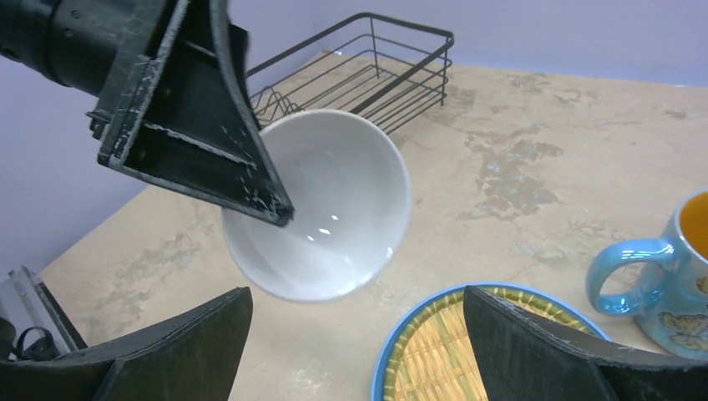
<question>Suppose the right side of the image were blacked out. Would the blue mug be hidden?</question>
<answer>yes</answer>
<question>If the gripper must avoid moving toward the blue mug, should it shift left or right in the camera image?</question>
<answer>left</answer>
